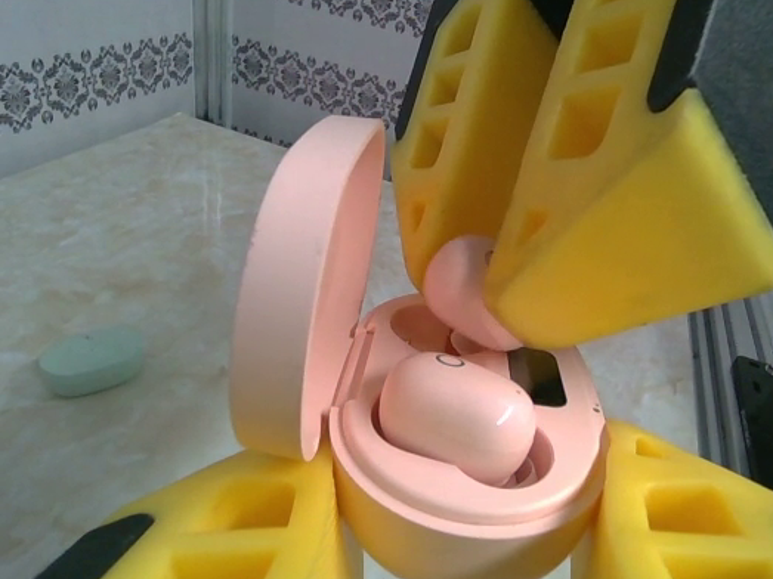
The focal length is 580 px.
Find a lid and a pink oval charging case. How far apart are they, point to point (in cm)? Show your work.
Lid: pixel (303, 285), depth ≈ 6.1 cm
Pink oval charging case: pixel (311, 367), depth ≈ 7.0 cm
Difference across the image ≈ 1.0 cm
Depth difference = 7.0 - 6.1 = 0.9 cm
Total distance = √(difference across the image² + depth difference²) = √(1.0² + 0.9²) = 1.3 cm
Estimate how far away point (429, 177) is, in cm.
10.5
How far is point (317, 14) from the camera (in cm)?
76.4
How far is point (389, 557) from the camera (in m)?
0.07
